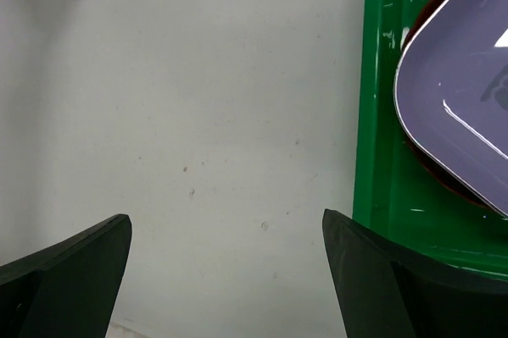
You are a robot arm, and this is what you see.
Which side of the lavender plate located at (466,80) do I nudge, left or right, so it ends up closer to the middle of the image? right
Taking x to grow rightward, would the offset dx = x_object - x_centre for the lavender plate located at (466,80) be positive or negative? positive
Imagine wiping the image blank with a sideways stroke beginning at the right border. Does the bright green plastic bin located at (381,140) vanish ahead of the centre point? yes
